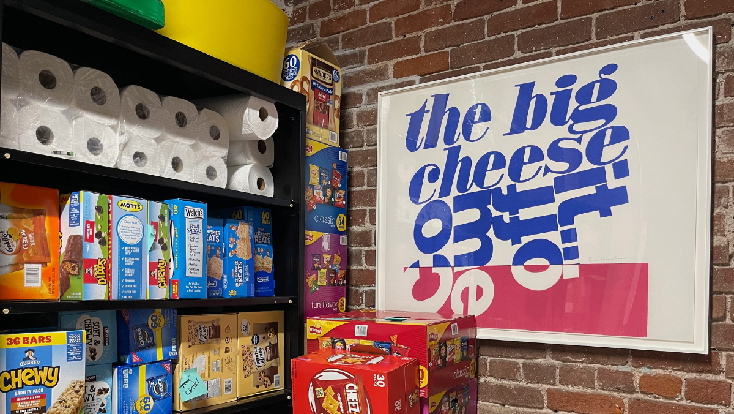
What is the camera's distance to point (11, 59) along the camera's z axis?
134cm

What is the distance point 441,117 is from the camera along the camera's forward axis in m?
2.15

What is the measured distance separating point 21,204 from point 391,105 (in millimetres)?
1356

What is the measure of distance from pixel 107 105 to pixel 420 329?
3.51 ft

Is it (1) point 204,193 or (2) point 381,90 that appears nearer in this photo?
(1) point 204,193

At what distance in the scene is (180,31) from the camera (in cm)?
169

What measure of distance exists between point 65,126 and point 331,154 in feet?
3.34

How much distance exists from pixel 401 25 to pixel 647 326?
4.69ft

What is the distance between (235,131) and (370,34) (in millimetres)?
800

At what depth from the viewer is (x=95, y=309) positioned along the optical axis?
142 cm

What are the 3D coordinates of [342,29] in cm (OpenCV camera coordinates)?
(-11, -77, 248)

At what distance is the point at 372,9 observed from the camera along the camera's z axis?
7.88ft

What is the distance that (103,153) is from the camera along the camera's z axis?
154cm

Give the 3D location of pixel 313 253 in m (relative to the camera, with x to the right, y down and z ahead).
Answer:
(-0.20, 0.17, 2.14)

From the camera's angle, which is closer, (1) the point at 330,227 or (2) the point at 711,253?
(2) the point at 711,253

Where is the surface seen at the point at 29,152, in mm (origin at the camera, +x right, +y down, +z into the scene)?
(-754, -121, 1281)

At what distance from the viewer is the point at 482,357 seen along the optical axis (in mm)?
2021

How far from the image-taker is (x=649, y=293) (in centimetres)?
172

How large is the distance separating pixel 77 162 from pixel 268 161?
79 cm

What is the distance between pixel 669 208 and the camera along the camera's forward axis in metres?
1.71

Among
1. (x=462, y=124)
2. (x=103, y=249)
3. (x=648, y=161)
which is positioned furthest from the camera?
(x=462, y=124)

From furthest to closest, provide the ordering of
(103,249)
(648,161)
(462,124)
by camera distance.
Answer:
1. (462,124)
2. (648,161)
3. (103,249)
